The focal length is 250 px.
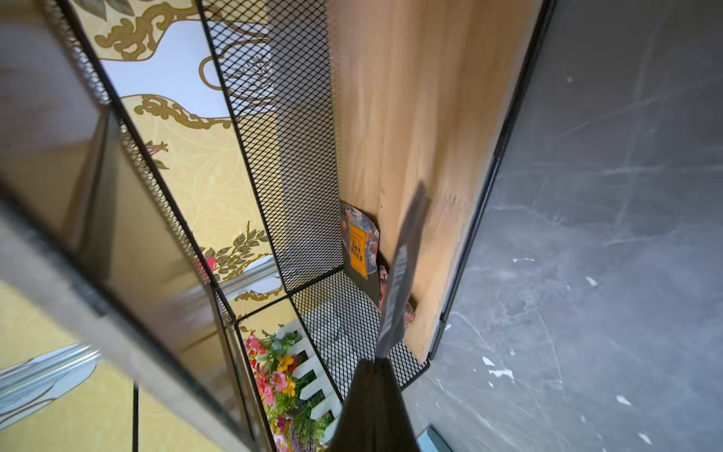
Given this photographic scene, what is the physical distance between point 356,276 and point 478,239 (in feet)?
0.553

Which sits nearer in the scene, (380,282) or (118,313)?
(118,313)

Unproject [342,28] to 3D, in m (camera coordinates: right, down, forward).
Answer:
(-0.019, -0.138, 0.189)

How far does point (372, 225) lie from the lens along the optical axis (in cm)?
24.0

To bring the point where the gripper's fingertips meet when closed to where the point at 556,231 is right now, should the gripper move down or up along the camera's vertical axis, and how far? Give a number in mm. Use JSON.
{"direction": "up", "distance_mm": 49}

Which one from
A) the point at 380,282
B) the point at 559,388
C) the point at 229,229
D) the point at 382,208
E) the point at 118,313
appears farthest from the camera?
the point at 229,229

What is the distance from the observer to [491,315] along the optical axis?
178 millimetres

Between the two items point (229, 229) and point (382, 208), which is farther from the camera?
point (229, 229)

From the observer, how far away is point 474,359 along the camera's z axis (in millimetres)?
210

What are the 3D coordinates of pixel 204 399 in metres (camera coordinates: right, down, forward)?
(-0.064, 0.063, 0.099)

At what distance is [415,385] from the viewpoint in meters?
0.325

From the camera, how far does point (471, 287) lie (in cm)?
18.4

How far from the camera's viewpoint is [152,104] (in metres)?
0.348

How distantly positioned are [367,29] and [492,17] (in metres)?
0.089

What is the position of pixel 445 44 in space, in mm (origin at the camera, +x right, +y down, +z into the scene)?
(39, -85, 127)

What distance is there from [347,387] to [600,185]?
0.246m

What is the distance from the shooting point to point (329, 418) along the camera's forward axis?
46.0 cm

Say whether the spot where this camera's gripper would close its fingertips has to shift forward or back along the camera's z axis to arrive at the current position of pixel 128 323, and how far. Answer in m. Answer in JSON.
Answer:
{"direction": "back", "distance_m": 0.027}

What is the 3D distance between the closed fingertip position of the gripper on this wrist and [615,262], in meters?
0.113

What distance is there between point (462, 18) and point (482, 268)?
13.1 cm

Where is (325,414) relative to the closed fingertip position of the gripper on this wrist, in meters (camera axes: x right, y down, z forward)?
(-0.077, 0.266, 0.366)

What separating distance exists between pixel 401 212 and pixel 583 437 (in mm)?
171

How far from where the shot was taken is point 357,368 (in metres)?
0.089

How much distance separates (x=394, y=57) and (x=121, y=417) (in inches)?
33.34

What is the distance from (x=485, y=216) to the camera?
154 mm

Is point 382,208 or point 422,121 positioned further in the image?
point 382,208

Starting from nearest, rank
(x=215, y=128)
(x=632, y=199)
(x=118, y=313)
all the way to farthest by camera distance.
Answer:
(x=118, y=313) → (x=632, y=199) → (x=215, y=128)
